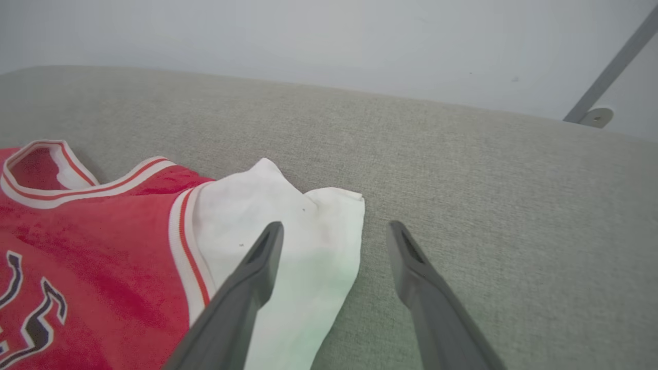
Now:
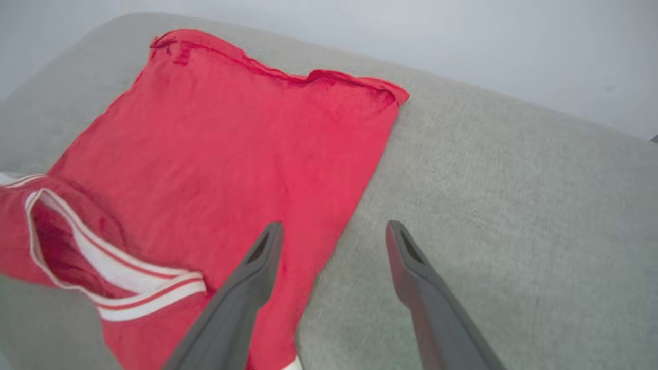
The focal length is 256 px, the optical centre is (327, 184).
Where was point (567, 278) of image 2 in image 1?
[521, 283]
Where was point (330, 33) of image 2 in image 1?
[245, 66]
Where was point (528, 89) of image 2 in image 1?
[444, 93]
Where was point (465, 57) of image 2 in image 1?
[381, 72]
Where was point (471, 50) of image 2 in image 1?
[384, 64]
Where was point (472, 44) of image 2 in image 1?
[383, 58]
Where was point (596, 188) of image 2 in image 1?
[526, 177]
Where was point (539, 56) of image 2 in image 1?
[447, 61]
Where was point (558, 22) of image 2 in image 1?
[455, 26]
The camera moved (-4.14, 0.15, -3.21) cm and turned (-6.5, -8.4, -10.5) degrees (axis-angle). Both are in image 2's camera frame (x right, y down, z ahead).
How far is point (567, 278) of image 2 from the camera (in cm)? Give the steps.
Same point in image 1: (521, 283)
Lens distortion: too large to triangulate
Depth by eye ≈ 18.5 cm
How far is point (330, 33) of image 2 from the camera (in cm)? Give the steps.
Same point in image 1: (245, 66)
Lens distortion: small
Without the rotation = (245, 66) rotated by (6.5, 8.4, 10.5) degrees = (307, 23)
Parallax in x = 307 - 330 = -23 px
Pixels from centre = 307 - 327 = -20 px
Depth = (focal length · move right - pixels from centre · move ahead) / parallax = (256 · (-4.14) - (-20) · (-3.21)) / (-23) = (-1059.84 - 64.2) / (-23) = -1124.04 / (-23) = 48.9 cm
